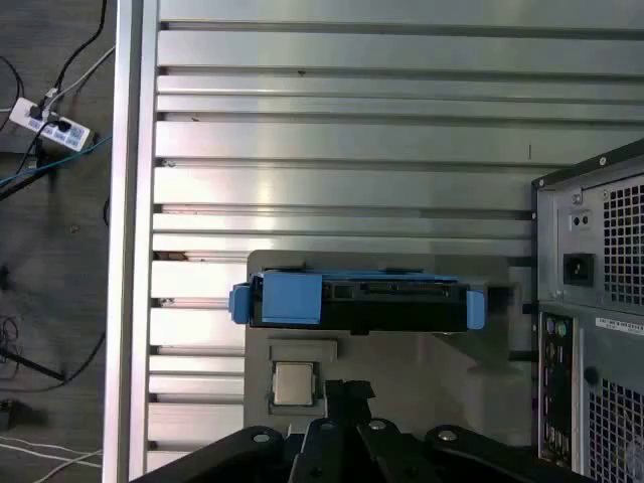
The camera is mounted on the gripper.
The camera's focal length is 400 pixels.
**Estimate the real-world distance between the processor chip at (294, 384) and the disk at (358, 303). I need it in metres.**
Close to 0.164 metres.

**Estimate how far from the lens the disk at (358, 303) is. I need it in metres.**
Around 0.182 metres.

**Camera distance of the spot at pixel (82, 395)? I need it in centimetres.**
That's 116.5 centimetres.

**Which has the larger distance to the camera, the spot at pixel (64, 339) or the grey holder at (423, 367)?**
The spot at pixel (64, 339), by depth.

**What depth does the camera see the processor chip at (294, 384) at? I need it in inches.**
Looks like 12.5 inches.

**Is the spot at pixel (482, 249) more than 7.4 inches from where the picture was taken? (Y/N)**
Y.

